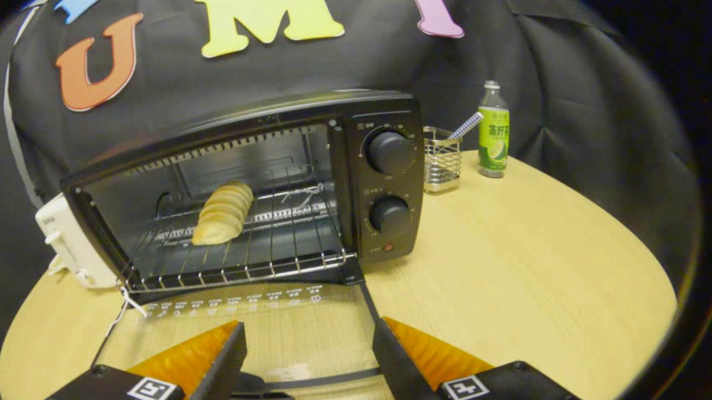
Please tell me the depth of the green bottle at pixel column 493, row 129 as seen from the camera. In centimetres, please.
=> 42.9 cm
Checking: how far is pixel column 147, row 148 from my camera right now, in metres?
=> 0.152 m
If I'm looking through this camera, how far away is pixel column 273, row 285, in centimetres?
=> 25.7 cm
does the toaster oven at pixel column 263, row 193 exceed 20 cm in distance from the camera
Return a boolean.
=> true
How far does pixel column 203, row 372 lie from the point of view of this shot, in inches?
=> 2.8 in
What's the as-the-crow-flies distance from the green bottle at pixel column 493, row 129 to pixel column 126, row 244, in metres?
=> 0.581 m
